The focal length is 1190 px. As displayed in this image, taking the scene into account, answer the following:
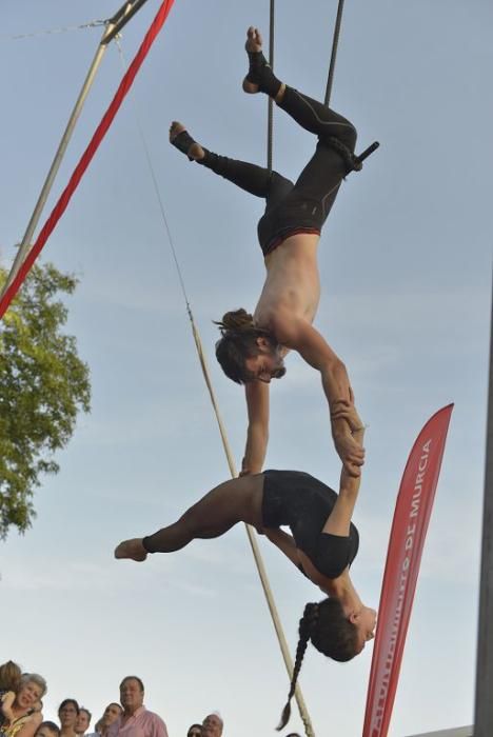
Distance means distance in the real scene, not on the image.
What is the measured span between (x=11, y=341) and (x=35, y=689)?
7298mm

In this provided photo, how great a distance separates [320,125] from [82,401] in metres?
7.19

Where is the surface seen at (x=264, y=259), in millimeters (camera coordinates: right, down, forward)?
(97, -572, 6219)

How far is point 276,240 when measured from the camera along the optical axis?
6137 millimetres

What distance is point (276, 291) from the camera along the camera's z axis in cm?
598

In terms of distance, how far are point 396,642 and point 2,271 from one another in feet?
26.9

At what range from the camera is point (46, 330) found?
42.2ft

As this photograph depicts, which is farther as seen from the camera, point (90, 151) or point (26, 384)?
point (26, 384)

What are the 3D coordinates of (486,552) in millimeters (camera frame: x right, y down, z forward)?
(657, 504, 3252)

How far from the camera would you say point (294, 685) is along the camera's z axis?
18.8 ft

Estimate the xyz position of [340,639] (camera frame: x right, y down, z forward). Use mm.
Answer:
(439, 1264, 5527)

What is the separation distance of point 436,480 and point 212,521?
3.89 ft

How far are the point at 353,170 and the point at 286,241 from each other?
1.70 feet

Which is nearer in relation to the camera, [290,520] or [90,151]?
[290,520]

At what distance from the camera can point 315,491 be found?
18.6ft

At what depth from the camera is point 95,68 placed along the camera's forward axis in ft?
26.2

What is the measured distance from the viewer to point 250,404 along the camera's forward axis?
615 cm

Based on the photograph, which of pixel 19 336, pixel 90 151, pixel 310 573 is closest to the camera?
pixel 310 573

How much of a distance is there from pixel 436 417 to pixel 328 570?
1252 millimetres

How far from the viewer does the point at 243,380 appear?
241 inches

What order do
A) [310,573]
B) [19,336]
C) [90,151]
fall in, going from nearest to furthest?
[310,573], [90,151], [19,336]

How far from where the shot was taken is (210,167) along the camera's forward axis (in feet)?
21.0

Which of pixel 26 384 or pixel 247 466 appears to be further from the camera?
pixel 26 384
